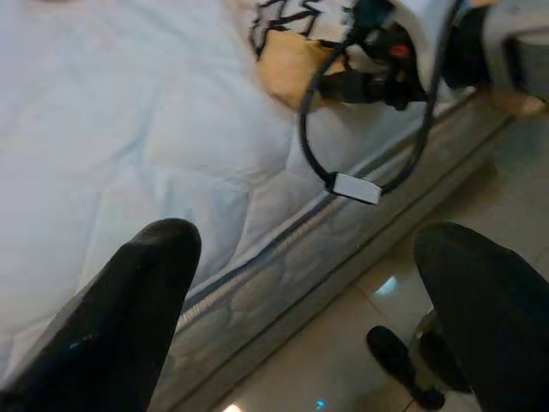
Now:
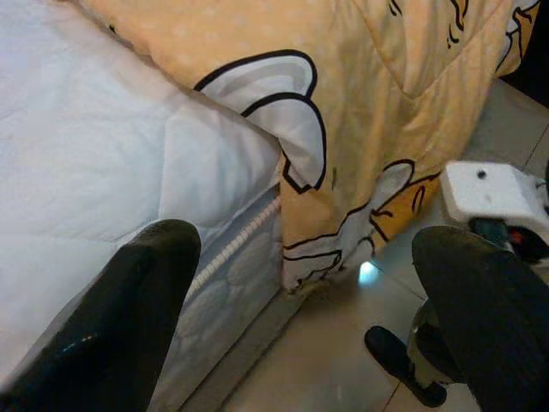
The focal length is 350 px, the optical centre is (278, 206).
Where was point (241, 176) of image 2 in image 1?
hidden
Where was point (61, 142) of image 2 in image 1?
out of view
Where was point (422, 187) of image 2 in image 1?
hidden
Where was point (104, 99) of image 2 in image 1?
[41, 154]
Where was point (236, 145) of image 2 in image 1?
hidden
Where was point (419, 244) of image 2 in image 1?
on the gripper
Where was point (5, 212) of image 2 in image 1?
out of view
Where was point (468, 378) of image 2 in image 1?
on the gripper
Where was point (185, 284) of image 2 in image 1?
on the gripper
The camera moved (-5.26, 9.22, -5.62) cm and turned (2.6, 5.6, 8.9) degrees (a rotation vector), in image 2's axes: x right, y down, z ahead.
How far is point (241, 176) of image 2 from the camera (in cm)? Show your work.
Match in image 1: hidden, so can't triangulate
Depth ≈ 29.8 cm
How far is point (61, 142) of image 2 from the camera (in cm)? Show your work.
Match in image 1: out of view, so can't triangulate
Depth ≈ 26.4 cm
